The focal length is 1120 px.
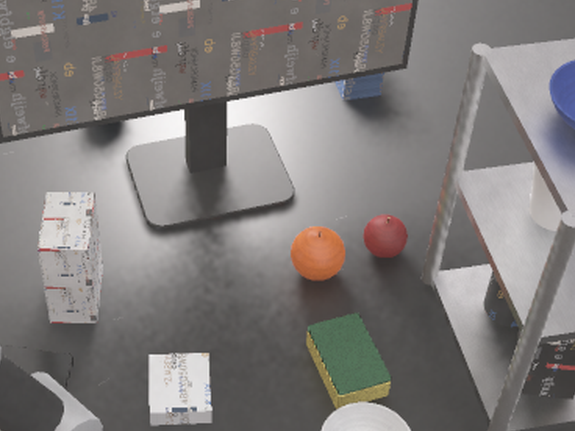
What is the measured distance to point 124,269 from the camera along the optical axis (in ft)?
4.958

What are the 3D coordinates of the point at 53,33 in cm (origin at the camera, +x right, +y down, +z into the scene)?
(-28.4, -22.1, 135.6)

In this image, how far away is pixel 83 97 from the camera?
144.4cm

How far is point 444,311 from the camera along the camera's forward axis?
1482 millimetres

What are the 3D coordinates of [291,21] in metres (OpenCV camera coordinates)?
(0.005, -0.253, 1.464)

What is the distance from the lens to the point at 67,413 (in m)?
1.086

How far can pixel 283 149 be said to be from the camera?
1683 millimetres

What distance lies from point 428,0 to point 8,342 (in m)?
0.959

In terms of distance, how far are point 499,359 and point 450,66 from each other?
1.919 feet

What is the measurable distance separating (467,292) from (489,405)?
0.572 ft

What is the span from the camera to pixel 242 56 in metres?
1.482

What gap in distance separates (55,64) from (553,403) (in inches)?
29.26

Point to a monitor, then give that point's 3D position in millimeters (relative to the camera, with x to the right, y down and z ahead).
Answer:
[197,5], at (-112, -262, 1396)

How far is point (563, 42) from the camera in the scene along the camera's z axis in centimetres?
124.9

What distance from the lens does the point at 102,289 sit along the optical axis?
4.875ft
